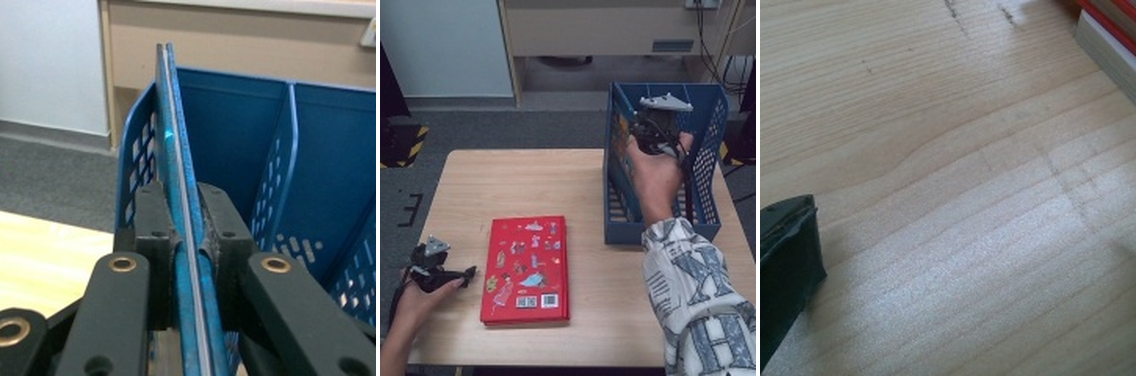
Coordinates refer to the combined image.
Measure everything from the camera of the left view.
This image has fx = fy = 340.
Pixel column 191, row 16 lies at roughly 48 inches from the camera.
The distance between the camera and pixel column 133, row 167 comes out to 8 inches.
The distance between the camera and pixel column 368, row 50 comes out to 48 inches.
